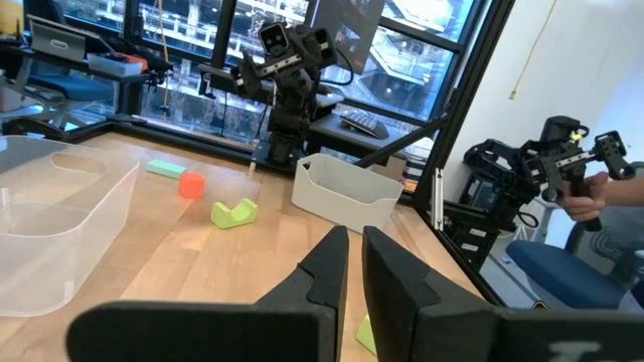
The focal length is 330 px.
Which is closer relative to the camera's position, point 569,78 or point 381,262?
point 381,262

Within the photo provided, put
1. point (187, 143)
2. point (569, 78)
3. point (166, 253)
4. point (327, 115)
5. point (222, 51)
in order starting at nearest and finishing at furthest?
point (166, 253) → point (187, 143) → point (222, 51) → point (327, 115) → point (569, 78)

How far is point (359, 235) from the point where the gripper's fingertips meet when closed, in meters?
0.48

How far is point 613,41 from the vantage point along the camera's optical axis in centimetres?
283.2

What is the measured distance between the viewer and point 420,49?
3.47 meters

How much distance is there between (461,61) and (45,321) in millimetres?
3846

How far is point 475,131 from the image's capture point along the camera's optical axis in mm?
3157

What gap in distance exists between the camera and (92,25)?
302.7 cm

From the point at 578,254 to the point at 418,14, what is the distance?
268.8 cm

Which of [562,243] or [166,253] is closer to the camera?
[166,253]

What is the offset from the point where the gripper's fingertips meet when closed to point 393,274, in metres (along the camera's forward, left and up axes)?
(-0.040, -0.005, 0.000)

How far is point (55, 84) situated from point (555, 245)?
3.60 m

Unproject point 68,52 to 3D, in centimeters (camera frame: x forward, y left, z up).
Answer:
(167.8, 133.7, 68.6)

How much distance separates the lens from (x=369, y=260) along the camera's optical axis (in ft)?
0.28

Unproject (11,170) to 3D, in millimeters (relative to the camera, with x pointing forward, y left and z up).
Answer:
(367, 358, 16)

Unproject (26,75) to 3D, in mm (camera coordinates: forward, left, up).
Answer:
(2359, 2187, 793)

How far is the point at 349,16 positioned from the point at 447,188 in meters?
2.82

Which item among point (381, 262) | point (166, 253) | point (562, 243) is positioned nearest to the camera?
point (381, 262)

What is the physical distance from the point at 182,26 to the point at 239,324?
12.118ft

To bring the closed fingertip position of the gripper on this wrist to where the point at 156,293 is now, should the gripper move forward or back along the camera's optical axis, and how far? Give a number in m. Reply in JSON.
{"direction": "forward", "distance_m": 0.215}

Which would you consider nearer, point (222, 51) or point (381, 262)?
point (381, 262)

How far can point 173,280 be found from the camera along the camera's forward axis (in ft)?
1.15

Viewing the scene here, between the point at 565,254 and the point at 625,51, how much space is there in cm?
232.1

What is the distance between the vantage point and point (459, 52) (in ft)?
11.37

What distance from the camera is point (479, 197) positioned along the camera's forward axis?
3498 millimetres

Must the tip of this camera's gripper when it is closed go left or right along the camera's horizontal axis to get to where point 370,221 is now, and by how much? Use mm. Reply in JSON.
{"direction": "right", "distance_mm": 70}

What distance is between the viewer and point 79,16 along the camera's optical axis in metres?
2.99
